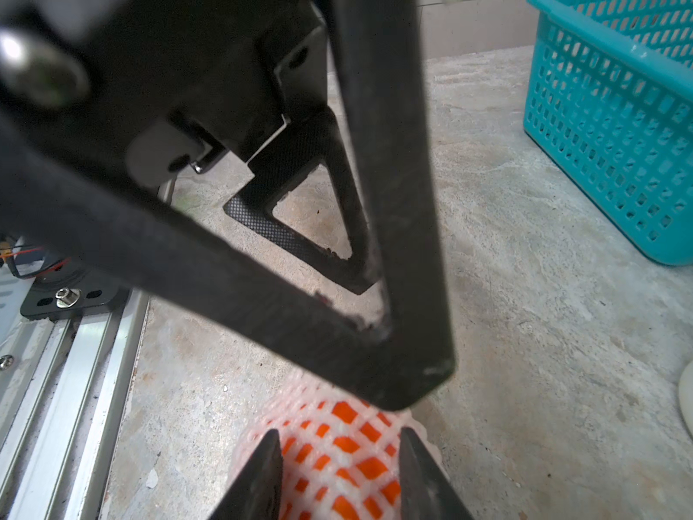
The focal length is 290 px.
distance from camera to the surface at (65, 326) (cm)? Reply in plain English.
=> Looks like 21.0 centimeters.
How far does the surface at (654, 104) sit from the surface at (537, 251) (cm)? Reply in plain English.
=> roughly 10.4 centimeters
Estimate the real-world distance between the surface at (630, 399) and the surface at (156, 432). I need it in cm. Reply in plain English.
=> Straight line: 28.4 centimeters.
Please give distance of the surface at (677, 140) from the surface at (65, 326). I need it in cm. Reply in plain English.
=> The distance is about 42.8 centimeters.
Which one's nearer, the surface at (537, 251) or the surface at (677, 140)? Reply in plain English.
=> It looks like the surface at (677, 140) is nearer.
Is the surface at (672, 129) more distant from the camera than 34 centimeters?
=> no
